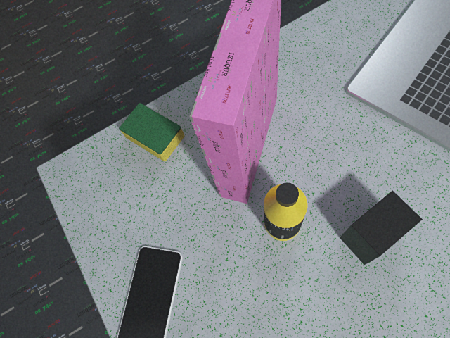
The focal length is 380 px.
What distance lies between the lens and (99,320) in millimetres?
1241

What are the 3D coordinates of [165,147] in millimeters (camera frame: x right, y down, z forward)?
(-108, -39, 690)

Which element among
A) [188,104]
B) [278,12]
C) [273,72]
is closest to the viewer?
[278,12]

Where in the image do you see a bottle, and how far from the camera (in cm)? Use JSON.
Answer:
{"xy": [284, 211], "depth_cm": 52.1}

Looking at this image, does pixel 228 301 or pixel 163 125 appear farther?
pixel 163 125

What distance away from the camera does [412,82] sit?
0.715 metres

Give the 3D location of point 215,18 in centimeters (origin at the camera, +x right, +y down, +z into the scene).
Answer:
(-4.1, -65.0, 165.0)

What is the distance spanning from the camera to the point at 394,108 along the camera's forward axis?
2.300ft

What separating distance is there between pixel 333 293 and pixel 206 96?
0.388 meters

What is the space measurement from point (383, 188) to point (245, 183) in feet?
0.824

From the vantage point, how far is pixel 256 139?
605 millimetres

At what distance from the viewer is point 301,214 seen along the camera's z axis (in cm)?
53.5

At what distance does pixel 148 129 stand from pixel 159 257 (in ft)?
0.759

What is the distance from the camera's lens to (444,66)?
72.1 cm

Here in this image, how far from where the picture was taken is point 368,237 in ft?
1.776

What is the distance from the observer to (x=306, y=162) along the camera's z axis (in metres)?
0.693

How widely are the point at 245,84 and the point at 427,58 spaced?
1.628 ft
